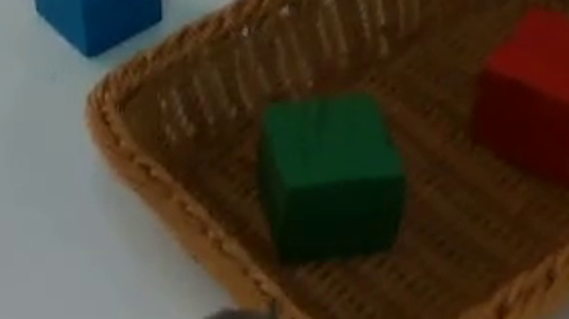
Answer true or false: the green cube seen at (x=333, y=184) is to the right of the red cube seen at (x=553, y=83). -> False
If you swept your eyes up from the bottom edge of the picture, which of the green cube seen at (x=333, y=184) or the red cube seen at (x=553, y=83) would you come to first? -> The green cube
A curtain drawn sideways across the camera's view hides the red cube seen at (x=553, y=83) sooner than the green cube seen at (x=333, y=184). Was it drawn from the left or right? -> Right
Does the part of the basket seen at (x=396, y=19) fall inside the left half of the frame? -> No
